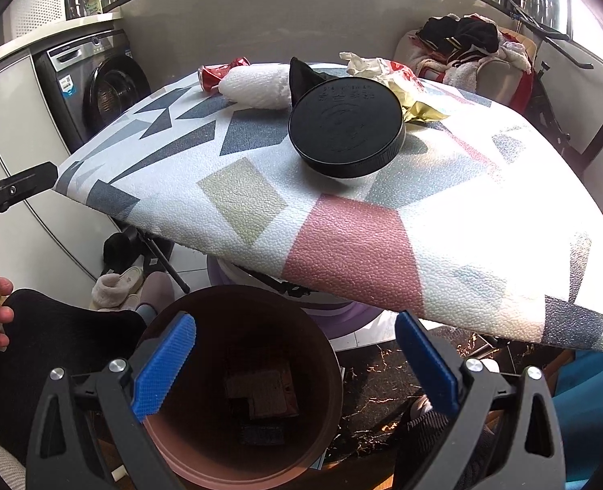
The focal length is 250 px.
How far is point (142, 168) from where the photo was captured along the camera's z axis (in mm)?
223

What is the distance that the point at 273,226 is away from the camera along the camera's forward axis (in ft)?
0.517

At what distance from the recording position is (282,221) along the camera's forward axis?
0.159 meters

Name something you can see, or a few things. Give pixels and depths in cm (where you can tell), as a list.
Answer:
- black lid (346,125): 16.6 cm
- counter (348,244): 14.6 cm
- brown bin (247,463)

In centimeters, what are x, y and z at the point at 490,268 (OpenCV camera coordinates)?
(12.1, 1.5, 12.5)

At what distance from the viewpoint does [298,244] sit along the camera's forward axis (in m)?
0.150

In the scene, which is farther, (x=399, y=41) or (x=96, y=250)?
(x=399, y=41)

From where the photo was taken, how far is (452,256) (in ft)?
0.440

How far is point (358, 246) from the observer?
144 mm

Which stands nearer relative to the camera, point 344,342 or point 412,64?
point 344,342

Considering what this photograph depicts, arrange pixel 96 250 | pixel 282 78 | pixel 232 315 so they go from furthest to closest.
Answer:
pixel 96 250 → pixel 232 315 → pixel 282 78

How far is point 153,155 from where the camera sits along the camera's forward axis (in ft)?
0.786

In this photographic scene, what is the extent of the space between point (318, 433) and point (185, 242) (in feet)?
0.750

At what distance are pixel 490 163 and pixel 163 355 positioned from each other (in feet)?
1.023

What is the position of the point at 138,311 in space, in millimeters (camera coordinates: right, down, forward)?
(-420, 172, 525)

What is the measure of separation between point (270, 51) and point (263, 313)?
3.983 ft

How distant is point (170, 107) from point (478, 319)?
517mm

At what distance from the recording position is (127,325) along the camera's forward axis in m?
0.431
